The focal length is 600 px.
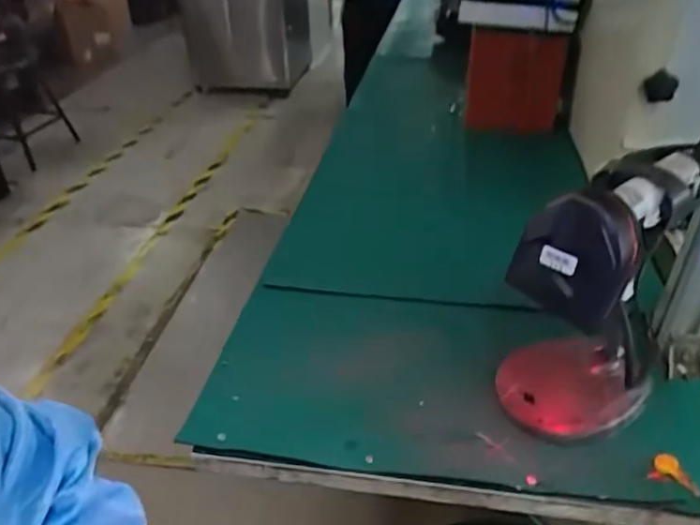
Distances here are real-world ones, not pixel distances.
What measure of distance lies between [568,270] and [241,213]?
2069mm

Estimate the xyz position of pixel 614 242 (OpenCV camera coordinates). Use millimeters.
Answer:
(165, -13, 369)

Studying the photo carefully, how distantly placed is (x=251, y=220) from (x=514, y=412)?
1.99 m

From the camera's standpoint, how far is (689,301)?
0.53 m

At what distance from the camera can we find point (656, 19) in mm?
643

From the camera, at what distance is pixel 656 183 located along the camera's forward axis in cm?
42.4

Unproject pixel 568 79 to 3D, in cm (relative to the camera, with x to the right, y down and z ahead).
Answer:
(38.9, -32.6, 105.4)

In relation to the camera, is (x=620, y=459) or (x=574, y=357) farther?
(x=574, y=357)

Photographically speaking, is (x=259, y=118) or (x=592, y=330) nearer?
(x=592, y=330)

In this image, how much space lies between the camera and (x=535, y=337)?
0.58m

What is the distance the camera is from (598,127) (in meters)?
1.12

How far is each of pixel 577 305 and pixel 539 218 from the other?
0.205ft

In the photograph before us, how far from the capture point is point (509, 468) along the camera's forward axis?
463mm

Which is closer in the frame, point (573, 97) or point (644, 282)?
point (644, 282)

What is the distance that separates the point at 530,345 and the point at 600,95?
2.292 feet

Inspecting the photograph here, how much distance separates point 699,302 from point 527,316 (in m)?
0.15

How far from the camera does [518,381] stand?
1.744ft

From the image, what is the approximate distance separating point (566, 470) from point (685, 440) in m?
0.10

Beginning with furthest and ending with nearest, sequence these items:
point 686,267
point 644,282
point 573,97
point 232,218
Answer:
point 232,218 → point 573,97 → point 644,282 → point 686,267

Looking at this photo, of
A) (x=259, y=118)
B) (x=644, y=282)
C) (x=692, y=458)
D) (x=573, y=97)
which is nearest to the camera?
(x=692, y=458)

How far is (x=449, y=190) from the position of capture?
3.469 feet

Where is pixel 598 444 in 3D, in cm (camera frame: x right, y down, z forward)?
(20.1, 14.8, 48.0)

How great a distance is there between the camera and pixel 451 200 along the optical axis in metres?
1.05
